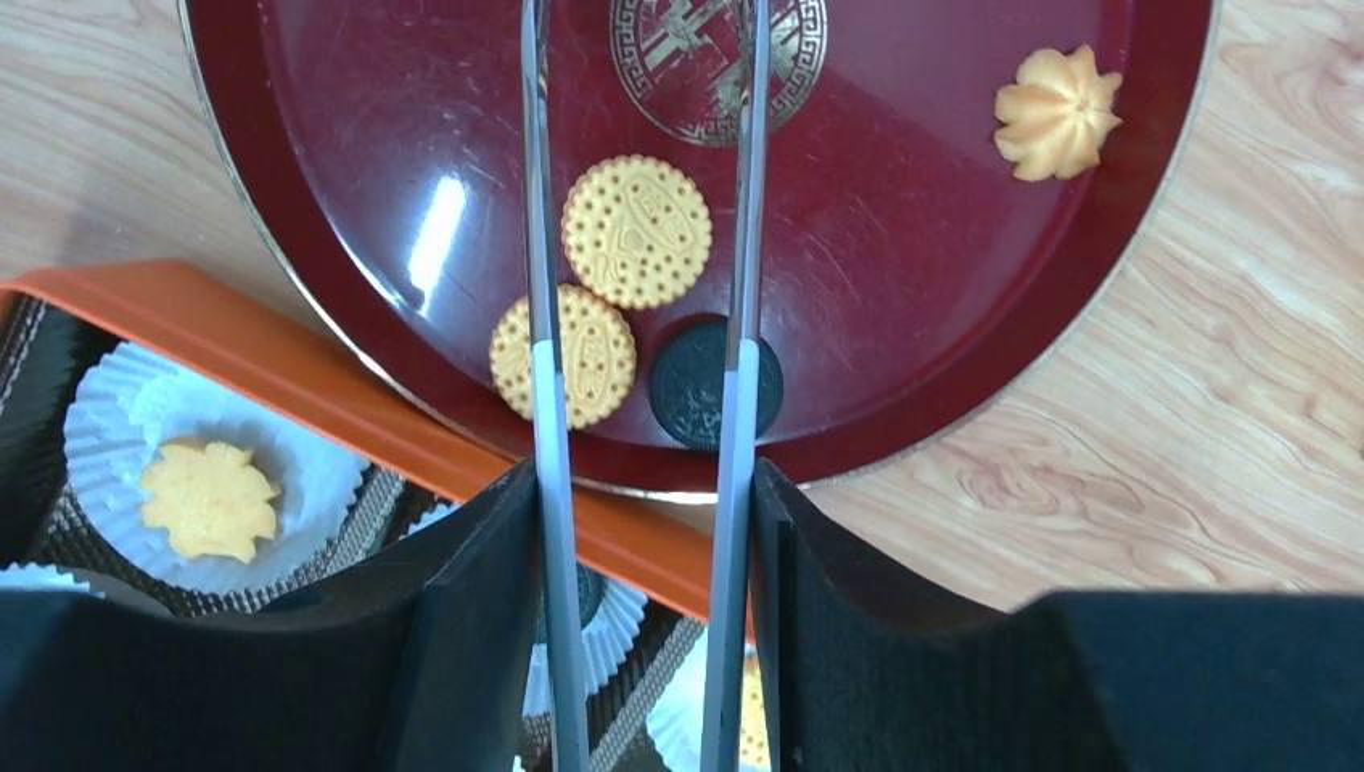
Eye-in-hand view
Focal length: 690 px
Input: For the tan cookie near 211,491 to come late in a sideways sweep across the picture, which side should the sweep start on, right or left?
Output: Right
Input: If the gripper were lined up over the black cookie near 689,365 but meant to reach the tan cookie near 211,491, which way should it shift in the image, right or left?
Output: Left
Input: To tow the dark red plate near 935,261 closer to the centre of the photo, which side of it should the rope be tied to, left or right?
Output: Left
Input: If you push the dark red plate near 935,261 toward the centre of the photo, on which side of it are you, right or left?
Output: Right
